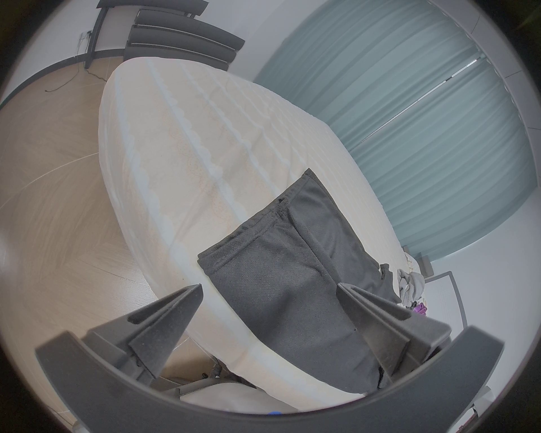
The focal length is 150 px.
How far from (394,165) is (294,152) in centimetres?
149.7

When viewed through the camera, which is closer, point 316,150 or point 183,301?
point 183,301

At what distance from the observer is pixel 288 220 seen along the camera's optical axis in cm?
19.2

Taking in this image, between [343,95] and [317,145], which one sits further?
[343,95]

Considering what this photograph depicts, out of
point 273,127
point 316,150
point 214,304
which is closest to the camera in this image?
point 214,304

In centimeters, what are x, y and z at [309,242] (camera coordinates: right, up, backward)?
(5.2, -3.3, -18.7)

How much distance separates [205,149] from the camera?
0.536 feet

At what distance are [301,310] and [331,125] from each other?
173.0cm

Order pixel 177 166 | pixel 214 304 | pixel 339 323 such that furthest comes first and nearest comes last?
pixel 339 323 → pixel 177 166 → pixel 214 304

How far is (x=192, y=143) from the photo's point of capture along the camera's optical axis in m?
0.154

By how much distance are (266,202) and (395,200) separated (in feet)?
5.639

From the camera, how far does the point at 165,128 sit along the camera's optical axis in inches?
5.46

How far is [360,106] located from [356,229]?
1517 mm

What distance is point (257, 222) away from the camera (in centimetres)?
16.3

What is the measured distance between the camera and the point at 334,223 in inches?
10.90

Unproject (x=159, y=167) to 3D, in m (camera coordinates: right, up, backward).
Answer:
(-0.113, 0.050, -0.123)

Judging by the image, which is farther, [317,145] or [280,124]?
[317,145]

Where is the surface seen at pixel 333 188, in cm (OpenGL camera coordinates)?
(17.5, 7.6, -37.8)

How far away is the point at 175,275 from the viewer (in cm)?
10.7

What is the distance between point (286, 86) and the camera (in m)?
1.420

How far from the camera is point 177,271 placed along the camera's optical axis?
10.7 centimetres

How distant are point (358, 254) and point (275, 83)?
214.4 centimetres

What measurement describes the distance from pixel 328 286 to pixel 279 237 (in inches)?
3.89
